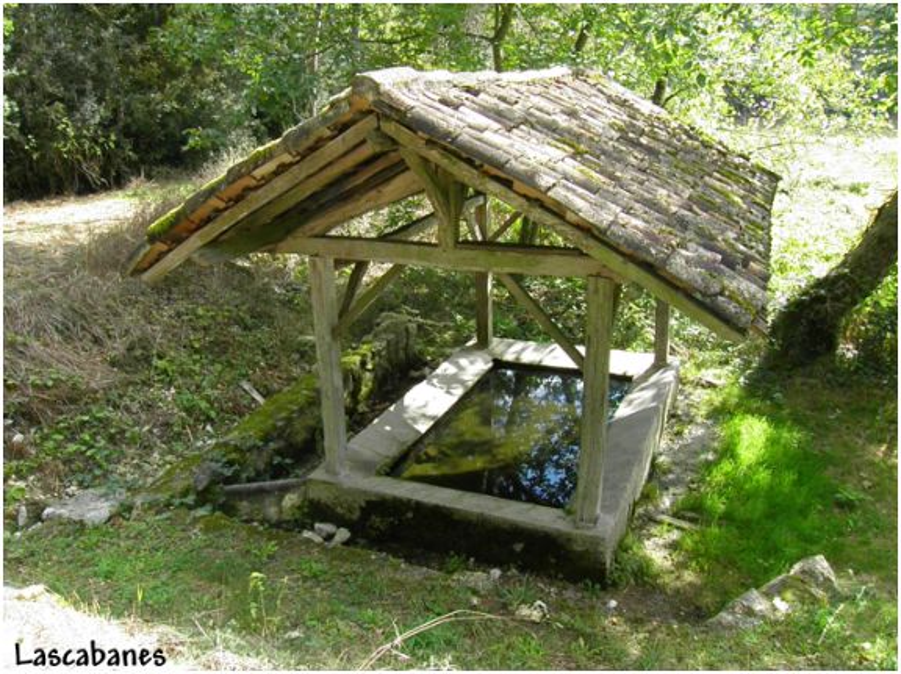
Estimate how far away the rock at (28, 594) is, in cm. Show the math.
Endpoints: (3, 594), (48, 593)
Actual size ≈ 20.9 cm
Size in pixels = √((48 − 3)² + (594 − 593)²) = 45 px
Focal length ≈ 690 px
Distance from the camera = focal length × actual size ÷ size in pixels = 690 × 20.9 ÷ 45 = 320.5 cm
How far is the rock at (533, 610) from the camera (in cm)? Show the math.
Endpoints: (515, 616), (548, 607)
Actual size ≈ 20.1 cm
Size in pixels = √((548 − 515)² + (616 − 607)²) = 34 px
Distance from the camera = focal length × actual size ÷ size in pixels = 690 × 20.1 ÷ 34 = 407.9 cm
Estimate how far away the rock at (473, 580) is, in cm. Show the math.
Endpoints: (453, 575), (492, 585)
Actual size ≈ 26.0 cm
Size in pixels = √((492 − 453)² + (585 − 575)²) = 40 px
Distance from the camera = focal length × actual size ÷ size in pixels = 690 × 26.0 ÷ 40 = 448.5 cm
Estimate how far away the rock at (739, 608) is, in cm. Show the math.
Endpoints: (707, 625), (771, 599)
Actual size ≈ 37.8 cm
Size in pixels = √((771 − 707)² + (625 − 599)²) = 69 px
Distance from the camera = focal length × actual size ÷ size in pixels = 690 × 37.8 ÷ 69 = 378.0 cm
